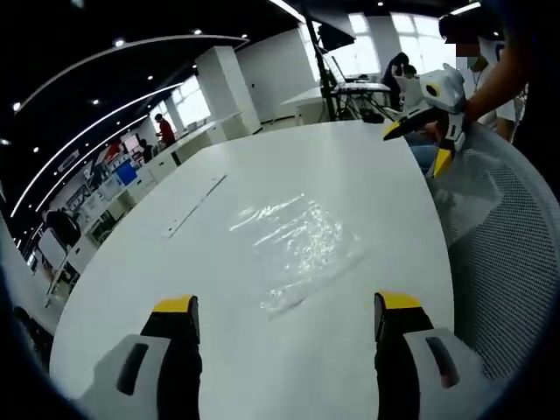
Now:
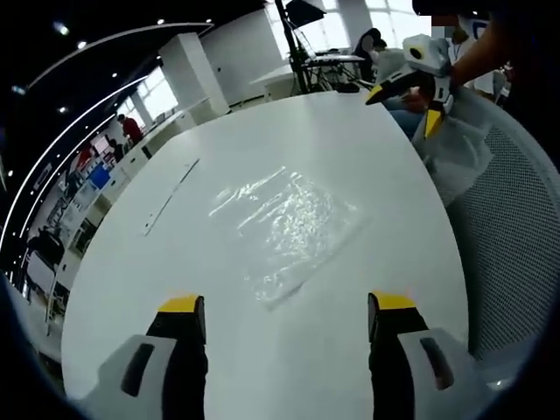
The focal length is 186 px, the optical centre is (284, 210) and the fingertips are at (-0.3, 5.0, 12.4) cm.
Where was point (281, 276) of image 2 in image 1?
[286, 292]
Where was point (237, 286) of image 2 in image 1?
[246, 295]
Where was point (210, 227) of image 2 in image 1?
[229, 241]
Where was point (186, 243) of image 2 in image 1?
[206, 252]
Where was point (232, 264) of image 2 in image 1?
[245, 276]
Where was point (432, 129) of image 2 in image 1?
[441, 168]
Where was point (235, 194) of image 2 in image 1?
[256, 214]
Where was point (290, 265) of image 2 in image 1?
[295, 283]
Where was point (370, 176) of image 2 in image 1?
[380, 210]
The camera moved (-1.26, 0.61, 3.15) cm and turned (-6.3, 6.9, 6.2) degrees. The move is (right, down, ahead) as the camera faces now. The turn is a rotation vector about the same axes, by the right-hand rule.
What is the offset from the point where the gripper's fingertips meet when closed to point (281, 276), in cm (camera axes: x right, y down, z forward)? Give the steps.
In image 1: (286, 292)
Lens distortion: too large to triangulate
Depth by eye ~ 21.1 cm
Right of the camera ~ -0.4 cm
Down from the camera ~ 7.9 cm
From the fingertips = (right, down, depth) - fingertips = (-0.4, 7.9, 21.1) - (-0.3, 5.0, 12.4) = (-0.1, 2.9, 8.7) cm
Between the fingers? no
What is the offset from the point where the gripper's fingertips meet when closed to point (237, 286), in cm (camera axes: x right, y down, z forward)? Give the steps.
In image 1: (246, 295)
Lens distortion: small
Without the rotation = (246, 295) rotated by (6.3, -6.9, -6.2) degrees = (233, 278)
Disparity in y = 278 - 286 = -8 px, too small to triangulate
Depth by eye ~ 21.7 cm
Right of the camera ~ -6.0 cm
Down from the camera ~ 9.7 cm
From the fingertips = (right, down, depth) - fingertips = (-6.0, 9.7, 21.7) - (-0.3, 5.0, 12.4) = (-5.7, 4.7, 9.3) cm
Between the fingers? no
